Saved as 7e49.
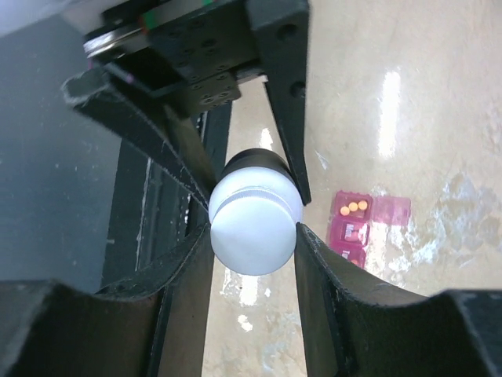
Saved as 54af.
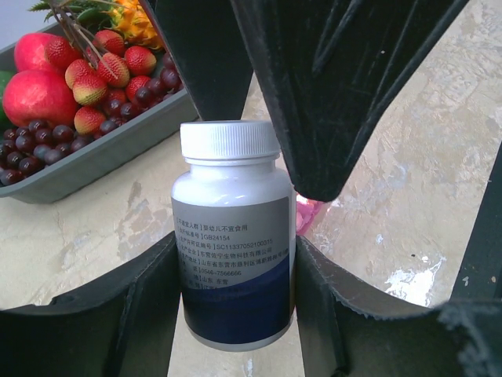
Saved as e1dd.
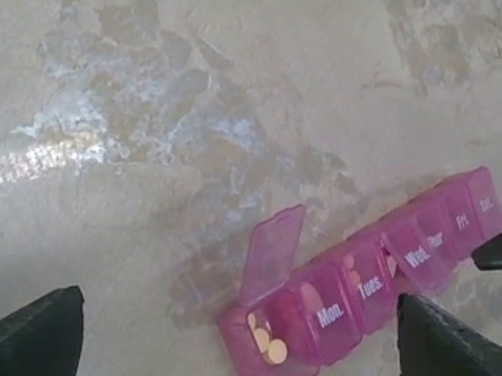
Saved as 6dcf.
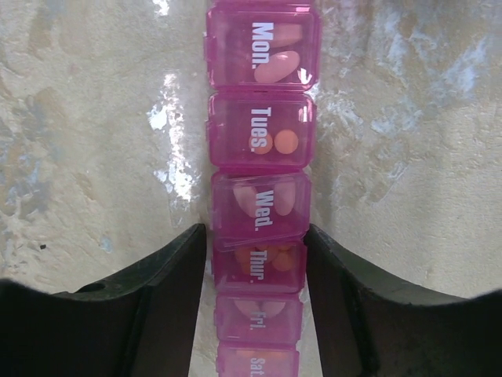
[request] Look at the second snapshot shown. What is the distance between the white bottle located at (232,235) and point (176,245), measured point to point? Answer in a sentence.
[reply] In the real scene, the white bottle located at (232,235) and point (176,245) are separated by 0.031m, point to point.
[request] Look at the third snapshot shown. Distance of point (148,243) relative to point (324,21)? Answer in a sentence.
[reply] A straight line from point (324,21) to point (148,243) would be 0.160m long.
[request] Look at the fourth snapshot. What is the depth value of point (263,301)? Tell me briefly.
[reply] In camera coordinates, point (263,301) has a depth of 0.137m.
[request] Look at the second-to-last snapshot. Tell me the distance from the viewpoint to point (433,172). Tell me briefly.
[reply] The camera is separated from point (433,172) by 0.359m.
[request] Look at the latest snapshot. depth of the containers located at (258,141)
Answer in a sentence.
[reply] The distance from the camera to the containers located at (258,141) is 0.115m.
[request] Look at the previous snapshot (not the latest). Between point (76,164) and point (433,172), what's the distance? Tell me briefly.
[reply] The Euclidean distance from point (76,164) to point (433,172) measures 0.218m.
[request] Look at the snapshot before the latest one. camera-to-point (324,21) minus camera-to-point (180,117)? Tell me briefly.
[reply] Along the optical axis, point (324,21) lies beyond point (180,117) by 0.068m.
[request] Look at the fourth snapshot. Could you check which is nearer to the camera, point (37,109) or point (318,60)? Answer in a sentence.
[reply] Out of point (37,109) and point (318,60), closest to the camera is point (318,60).
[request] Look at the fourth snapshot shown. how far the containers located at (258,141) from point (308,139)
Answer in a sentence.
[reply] Measured point to point, the containers located at (258,141) and point (308,139) are 0.019m apart.
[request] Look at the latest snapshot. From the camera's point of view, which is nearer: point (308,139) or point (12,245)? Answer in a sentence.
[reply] In the comparison between point (308,139) and point (12,245), the closer to the camera is point (308,139).
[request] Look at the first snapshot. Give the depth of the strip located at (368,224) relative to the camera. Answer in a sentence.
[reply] Seen from the camera, the strip located at (368,224) lies at a depth of 0.340m.
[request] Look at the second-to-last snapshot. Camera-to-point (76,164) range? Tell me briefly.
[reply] The camera is separated from point (76,164) by 0.223m.
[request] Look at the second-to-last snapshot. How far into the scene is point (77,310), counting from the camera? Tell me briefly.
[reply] Point (77,310) is at a depth of 0.146m.
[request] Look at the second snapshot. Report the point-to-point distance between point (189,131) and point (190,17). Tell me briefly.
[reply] The Euclidean distance from point (189,131) to point (190,17) measures 0.051m.
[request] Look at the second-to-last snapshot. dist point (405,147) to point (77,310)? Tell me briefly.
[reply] The Euclidean distance from point (405,147) to point (77,310) measures 0.243m.
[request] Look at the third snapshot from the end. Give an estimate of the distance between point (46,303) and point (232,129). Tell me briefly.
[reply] The straight-line distance between point (46,303) and point (232,129) is 0.314m.
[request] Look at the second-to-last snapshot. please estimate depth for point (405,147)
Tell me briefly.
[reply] Point (405,147) has a depth from the camera of 0.346m.
